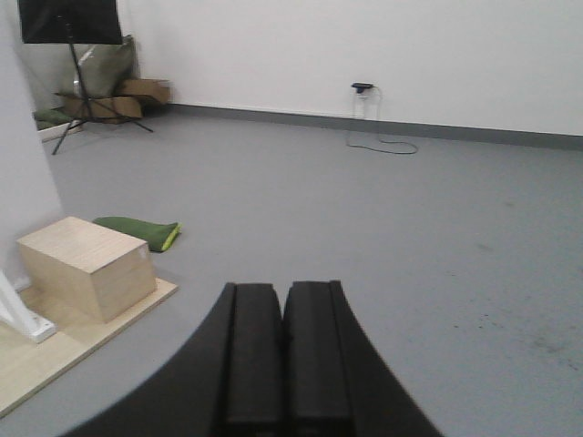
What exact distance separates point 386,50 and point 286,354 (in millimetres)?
3282

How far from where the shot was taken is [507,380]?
1223mm

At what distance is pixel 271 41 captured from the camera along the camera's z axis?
355.5 centimetres

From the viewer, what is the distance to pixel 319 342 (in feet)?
0.331

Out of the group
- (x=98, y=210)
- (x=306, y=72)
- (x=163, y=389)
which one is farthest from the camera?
(x=306, y=72)

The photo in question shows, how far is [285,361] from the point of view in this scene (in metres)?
0.097

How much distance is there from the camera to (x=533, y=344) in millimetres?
1334

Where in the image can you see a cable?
[390, 142]

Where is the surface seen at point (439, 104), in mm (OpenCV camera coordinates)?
(1056, -669, 3080)

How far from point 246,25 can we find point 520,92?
2077 millimetres

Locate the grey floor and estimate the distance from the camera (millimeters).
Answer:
(382, 219), 2114 millimeters

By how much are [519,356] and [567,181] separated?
142.2 cm

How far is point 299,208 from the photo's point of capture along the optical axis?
2.288 metres

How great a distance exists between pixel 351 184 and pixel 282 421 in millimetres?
2470

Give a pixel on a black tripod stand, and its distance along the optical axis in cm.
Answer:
(81, 85), 368.2 cm

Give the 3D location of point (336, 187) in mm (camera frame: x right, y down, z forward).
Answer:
(290, -83, 2497)

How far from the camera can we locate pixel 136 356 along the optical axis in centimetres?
141.9

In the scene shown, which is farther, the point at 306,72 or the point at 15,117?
the point at 306,72

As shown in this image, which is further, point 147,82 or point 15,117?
point 147,82

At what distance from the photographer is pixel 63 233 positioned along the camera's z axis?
173.9cm
